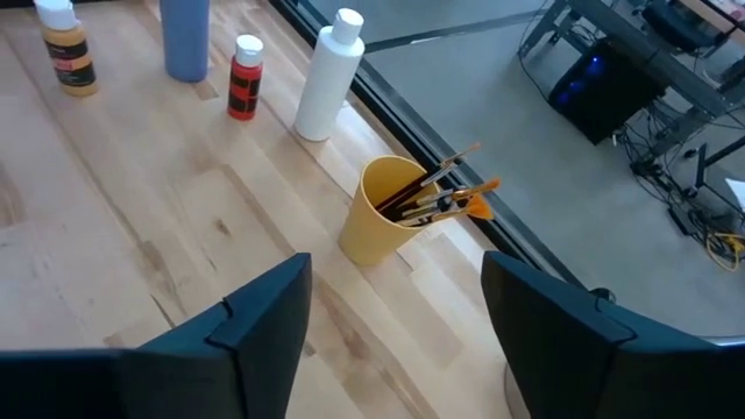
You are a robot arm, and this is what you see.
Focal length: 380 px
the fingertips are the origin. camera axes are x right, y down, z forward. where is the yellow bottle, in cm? (-29.6, -17.8, 23.9)
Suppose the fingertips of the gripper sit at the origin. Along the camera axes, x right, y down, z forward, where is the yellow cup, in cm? (-0.7, 1.1, 24.6)
